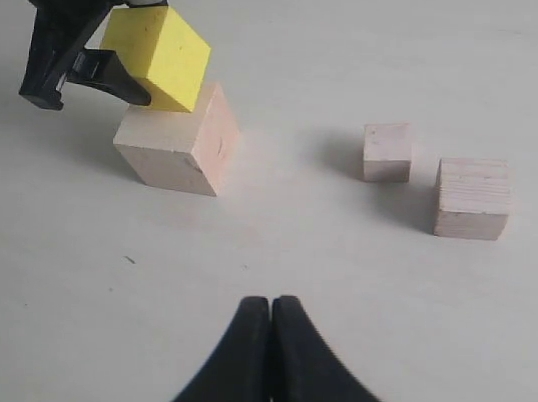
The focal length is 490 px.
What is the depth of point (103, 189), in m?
0.526
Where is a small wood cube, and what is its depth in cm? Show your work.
Position in the image: (473, 186)
Edge pixels: (471, 238), (475, 159)
Span in the image = sqrt((475 - 471)^2 + (238 - 159)^2) = 79 px
Physical span ≈ 6.6 cm
Distance = focal length * physical span / span in the image = 490 * 6.6 / 79 = 40.9 cm
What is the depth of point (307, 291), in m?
0.427
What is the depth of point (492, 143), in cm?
45.6
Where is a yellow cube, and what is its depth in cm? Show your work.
Position in the image: (159, 50)
Edge pixels: (124, 8), (196, 99)
Span in the image = sqrt((196 - 124)^2 + (99 - 8)^2) = 116 px
Physical span ≈ 9.0 cm
Distance = focal length * physical span / span in the image = 490 * 9.0 / 116 = 38.0 cm
